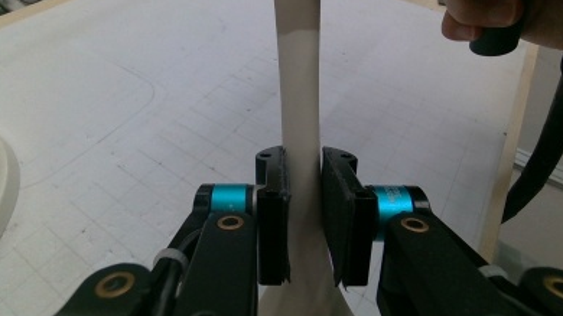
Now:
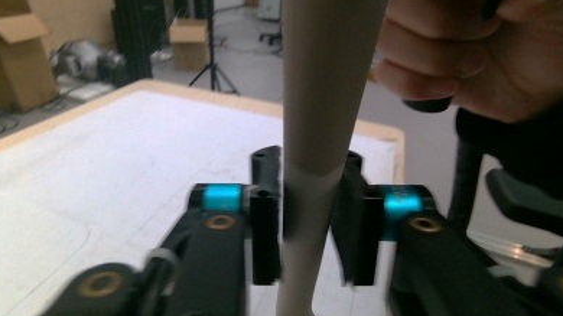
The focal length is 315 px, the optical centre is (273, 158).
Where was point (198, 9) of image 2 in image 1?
out of view
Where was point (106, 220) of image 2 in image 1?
[171, 82]
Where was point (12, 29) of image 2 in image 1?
out of view
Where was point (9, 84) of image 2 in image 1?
out of view
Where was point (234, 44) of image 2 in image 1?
out of view
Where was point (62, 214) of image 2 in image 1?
[129, 70]
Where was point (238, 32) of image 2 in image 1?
out of view
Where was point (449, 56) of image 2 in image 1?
moved
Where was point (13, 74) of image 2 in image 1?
out of view
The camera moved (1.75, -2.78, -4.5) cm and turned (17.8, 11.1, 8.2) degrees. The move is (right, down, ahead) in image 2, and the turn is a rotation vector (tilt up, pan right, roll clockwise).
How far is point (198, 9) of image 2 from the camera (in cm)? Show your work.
Match in image 1: out of view, so can't triangulate
Estimated depth ≈ 329.7 cm
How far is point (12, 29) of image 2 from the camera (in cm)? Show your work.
Match in image 1: out of view, so can't triangulate
Estimated depth ≈ 165.7 cm
